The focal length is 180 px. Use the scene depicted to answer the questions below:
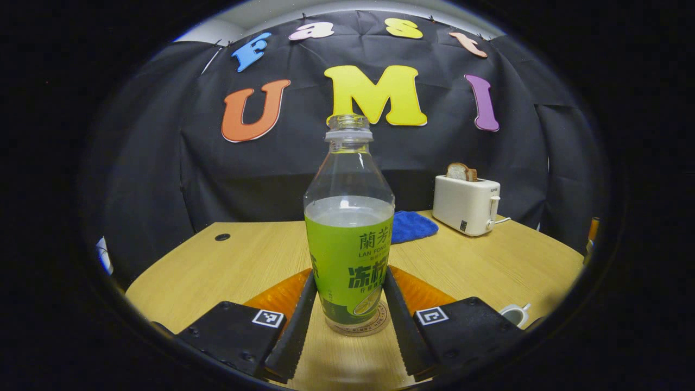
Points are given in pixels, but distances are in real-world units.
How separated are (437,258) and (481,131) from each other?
1.895ft

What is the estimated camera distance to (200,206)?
1.726ft

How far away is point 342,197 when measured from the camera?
0.311 feet

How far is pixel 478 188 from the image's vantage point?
1.026 ft

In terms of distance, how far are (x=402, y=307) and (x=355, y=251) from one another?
4.9cm

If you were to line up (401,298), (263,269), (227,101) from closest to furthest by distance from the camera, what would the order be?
(401,298), (263,269), (227,101)

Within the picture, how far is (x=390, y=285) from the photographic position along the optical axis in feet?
0.369

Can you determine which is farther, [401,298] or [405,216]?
[405,216]

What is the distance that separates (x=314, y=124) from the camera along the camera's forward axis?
47.2 cm

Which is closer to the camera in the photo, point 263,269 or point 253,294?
point 253,294

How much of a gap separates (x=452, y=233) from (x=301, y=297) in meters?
0.429

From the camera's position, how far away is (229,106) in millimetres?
469

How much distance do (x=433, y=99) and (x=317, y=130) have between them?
421 mm

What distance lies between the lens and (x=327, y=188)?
0.098 m

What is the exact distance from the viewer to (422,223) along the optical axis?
0.421m

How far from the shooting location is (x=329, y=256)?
0.099m

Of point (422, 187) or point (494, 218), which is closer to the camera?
point (494, 218)

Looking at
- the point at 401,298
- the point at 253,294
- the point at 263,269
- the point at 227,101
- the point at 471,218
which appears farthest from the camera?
the point at 227,101

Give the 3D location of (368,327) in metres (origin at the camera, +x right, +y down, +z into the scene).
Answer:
(0.021, 0.147, 0.130)

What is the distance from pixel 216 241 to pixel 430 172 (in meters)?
0.695

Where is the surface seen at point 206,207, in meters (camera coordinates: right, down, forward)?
(-0.573, 0.034, 0.533)

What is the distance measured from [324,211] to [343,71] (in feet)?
1.959

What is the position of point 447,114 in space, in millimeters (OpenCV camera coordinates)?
(347, -335, 463)
